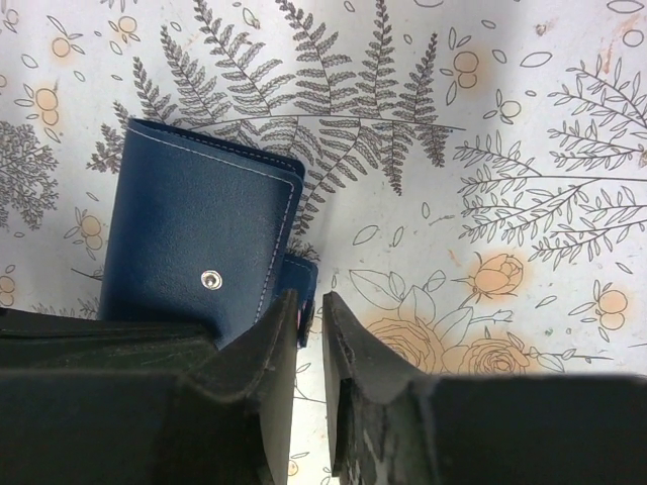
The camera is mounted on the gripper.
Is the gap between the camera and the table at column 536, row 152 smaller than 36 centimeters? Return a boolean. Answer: True
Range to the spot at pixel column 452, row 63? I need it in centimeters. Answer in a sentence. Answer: From the viewpoint of this photo, the spot at pixel column 452, row 63 is 16.7 centimeters away.
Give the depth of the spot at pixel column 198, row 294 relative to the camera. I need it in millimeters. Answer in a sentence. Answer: In this image, the depth of the spot at pixel column 198, row 294 is roughly 177 millimeters.
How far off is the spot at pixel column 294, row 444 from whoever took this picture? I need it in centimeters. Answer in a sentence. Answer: The depth of the spot at pixel column 294, row 444 is 20.6 centimeters.
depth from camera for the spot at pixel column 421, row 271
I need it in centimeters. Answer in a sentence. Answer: The spot at pixel column 421, row 271 lies at roughly 18.3 centimeters from the camera.
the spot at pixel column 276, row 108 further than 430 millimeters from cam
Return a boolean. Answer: False
